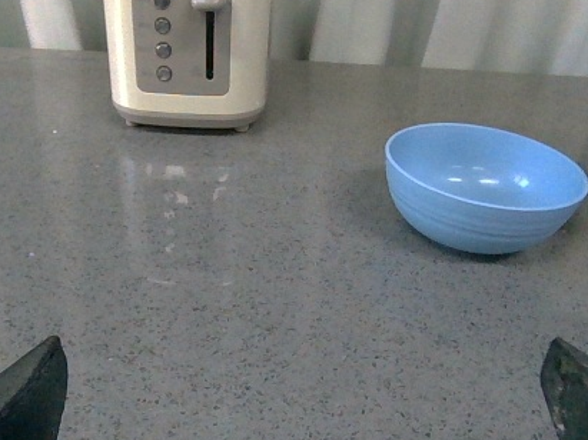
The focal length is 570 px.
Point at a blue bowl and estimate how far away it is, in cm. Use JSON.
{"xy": [485, 190], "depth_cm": 44.5}
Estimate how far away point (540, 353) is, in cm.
31.7
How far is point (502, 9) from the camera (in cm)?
75.2
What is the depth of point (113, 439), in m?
0.260
